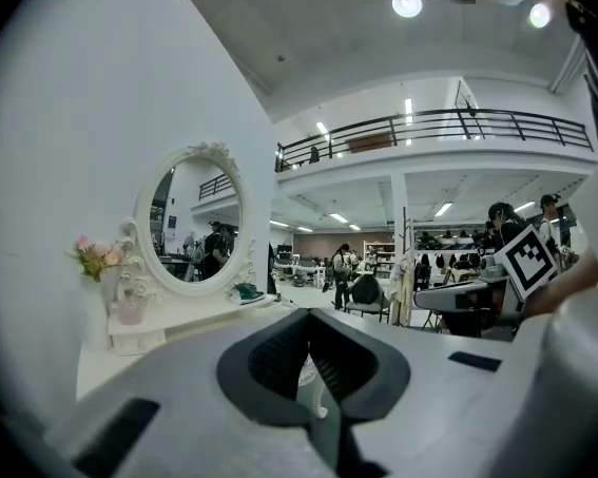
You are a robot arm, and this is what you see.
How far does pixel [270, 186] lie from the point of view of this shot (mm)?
It's about 1078 millimetres away.
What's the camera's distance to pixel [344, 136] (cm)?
Somewhere near 291.6 centimetres.
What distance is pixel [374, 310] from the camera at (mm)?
It's about 2067 millimetres away.
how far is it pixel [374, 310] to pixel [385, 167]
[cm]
Straight line: 228.4 centimetres.
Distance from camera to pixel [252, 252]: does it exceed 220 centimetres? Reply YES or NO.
NO.
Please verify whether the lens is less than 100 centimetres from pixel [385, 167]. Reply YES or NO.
NO.
